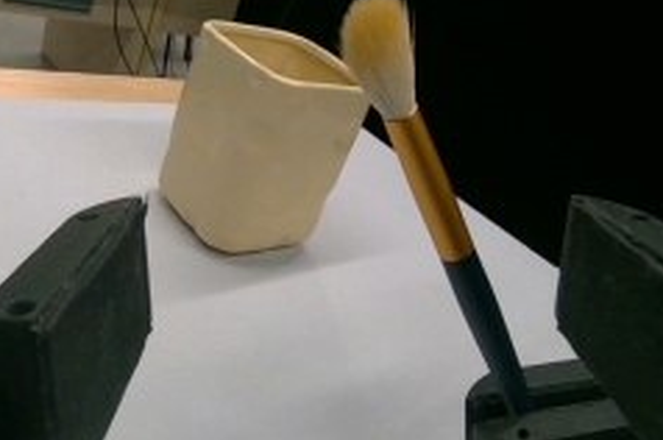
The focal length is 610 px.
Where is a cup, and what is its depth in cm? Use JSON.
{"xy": [274, 104], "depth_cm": 29.1}
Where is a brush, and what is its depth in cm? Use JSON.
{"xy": [377, 26], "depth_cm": 9.7}
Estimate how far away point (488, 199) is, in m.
1.217
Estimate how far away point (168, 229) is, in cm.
34.3
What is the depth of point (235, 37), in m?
0.344
